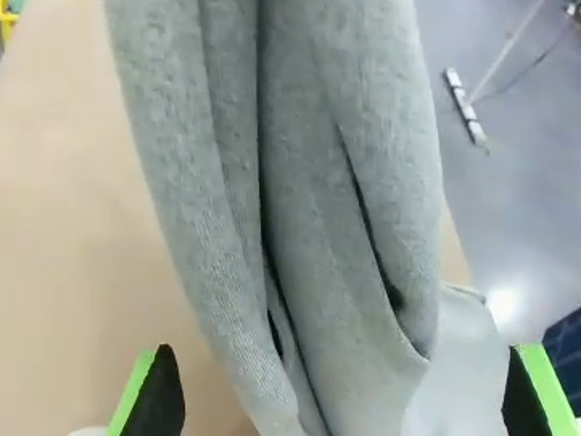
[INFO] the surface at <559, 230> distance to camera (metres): 2.24
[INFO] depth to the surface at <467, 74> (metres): 2.75
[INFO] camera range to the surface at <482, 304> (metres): 0.67
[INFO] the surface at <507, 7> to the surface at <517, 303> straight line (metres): 2.44
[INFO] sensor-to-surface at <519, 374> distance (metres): 0.12
